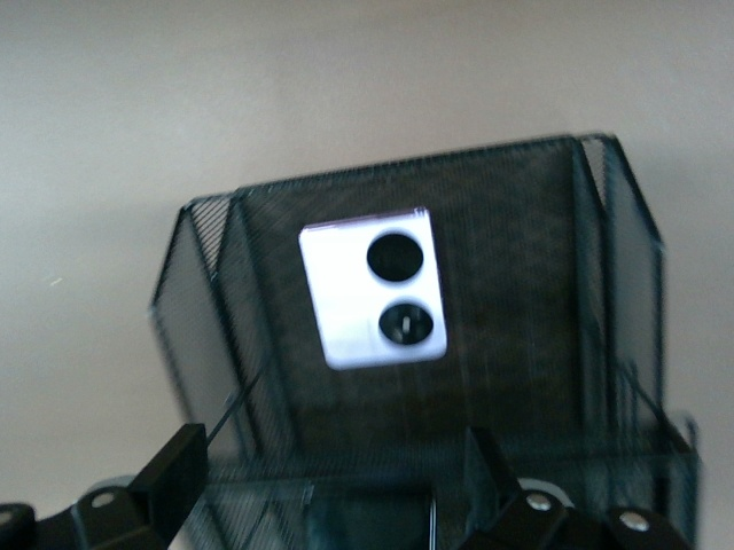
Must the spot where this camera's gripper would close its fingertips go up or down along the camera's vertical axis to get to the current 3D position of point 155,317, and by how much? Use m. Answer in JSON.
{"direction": "up", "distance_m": 0.039}

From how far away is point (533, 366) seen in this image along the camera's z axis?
0.34m

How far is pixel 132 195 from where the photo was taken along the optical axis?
344 mm

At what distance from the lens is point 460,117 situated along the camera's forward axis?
30.1 cm

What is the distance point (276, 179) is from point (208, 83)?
82mm

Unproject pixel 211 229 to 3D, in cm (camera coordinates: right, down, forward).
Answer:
(-10.2, -3.1, 28.6)

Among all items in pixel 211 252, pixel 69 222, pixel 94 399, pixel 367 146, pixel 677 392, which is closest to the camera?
pixel 211 252

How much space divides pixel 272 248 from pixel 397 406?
0.16 m

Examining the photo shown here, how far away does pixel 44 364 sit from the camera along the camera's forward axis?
39.9cm

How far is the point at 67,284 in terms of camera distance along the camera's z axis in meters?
0.37

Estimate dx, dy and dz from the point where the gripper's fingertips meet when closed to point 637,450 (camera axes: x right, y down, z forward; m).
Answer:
(0.127, 0.016, 0.027)

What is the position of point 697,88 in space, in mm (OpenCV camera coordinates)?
(209, -120, 280)

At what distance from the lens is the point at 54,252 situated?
36.7 cm

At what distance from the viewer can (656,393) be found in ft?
0.69

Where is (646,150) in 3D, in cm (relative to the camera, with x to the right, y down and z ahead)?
(18.4, -8.4, 29.3)

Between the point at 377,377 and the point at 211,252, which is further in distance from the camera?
the point at 377,377

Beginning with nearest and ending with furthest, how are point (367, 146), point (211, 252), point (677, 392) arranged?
1. point (211, 252)
2. point (367, 146)
3. point (677, 392)

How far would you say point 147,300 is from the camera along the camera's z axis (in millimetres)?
368

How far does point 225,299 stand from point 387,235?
0.12 metres

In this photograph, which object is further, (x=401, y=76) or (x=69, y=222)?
(x=69, y=222)

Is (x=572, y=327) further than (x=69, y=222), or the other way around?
(x=69, y=222)

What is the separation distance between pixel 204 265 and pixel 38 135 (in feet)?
0.65

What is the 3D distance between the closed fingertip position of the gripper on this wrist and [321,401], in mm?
216

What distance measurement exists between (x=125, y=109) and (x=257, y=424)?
25.2 centimetres

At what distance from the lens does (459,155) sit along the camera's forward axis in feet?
0.98

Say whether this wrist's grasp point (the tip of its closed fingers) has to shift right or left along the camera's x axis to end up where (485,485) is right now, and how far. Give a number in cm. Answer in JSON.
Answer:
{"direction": "right", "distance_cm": 4.3}

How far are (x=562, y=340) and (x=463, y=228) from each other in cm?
11.5
